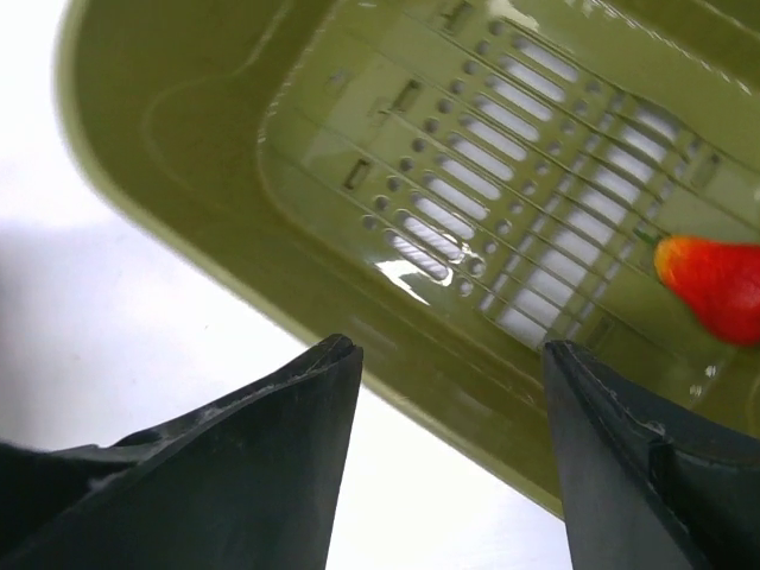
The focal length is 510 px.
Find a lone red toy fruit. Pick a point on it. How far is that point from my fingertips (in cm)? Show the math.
Where the fingertips would meet: at (449, 346), depth ≈ 14.9 cm
Lone red toy fruit: at (728, 285), depth ≈ 29.2 cm
Ahead = object depth - fingertip depth = 29.2 - 14.9 = 14.3 cm
Right of the fingertips ≈ 15.8 cm
Down from the fingertips ≈ -1.7 cm
Straight-line distance = √(ahead² + right² + down²) = √(14.3² + 15.8² + (-1.7)²) = 21.4 cm
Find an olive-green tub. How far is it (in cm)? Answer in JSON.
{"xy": [196, 71], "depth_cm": 28.8}
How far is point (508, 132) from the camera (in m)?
0.360
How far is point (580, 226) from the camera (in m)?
0.348
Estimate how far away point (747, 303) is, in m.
0.286
